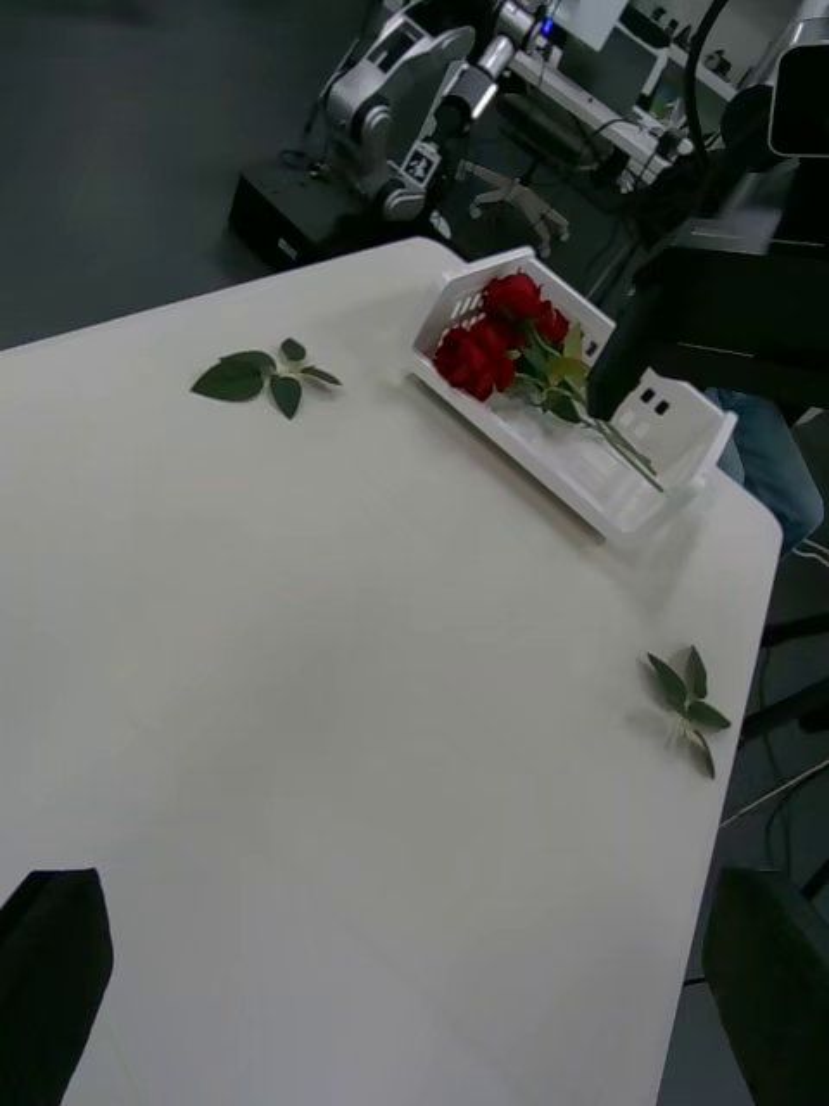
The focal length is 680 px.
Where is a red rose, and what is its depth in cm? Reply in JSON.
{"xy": [513, 298], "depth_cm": 81.9}
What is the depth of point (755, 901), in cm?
9.3
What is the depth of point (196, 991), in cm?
35.9
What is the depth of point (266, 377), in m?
0.689
